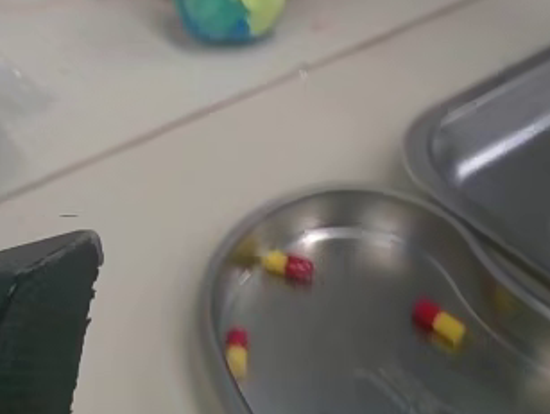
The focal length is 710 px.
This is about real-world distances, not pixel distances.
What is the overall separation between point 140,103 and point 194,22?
63 millimetres

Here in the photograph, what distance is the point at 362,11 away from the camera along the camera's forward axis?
1.463 ft

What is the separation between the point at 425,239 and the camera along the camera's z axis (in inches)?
11.16

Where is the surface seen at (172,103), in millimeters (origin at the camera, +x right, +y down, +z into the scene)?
(-53, -54, 369)

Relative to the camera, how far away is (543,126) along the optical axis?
35.6cm

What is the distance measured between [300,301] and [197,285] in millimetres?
40

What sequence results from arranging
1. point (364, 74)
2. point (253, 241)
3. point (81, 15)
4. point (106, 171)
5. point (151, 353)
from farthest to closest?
point (81, 15) > point (364, 74) > point (106, 171) > point (253, 241) > point (151, 353)

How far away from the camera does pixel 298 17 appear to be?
0.442 metres

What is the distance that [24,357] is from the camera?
0.074m

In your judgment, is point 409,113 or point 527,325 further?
point 409,113

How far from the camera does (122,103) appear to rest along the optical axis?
0.370m

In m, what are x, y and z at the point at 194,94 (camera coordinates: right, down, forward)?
(-0.043, -0.060, 0.375)

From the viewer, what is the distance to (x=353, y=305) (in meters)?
0.269

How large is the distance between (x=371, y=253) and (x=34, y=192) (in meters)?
0.152

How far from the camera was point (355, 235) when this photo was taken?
29.2 centimetres

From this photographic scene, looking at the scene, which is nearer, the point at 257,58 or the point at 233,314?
the point at 233,314

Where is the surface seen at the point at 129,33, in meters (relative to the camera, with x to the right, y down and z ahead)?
(-0.088, -0.106, 0.428)

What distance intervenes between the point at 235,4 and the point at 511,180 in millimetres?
176

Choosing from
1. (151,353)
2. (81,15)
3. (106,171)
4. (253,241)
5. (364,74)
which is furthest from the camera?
(81,15)

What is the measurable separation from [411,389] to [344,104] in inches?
6.68

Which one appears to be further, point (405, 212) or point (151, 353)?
point (405, 212)

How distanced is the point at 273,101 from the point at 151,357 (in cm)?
16.9

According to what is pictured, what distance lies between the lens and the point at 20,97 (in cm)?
36.5
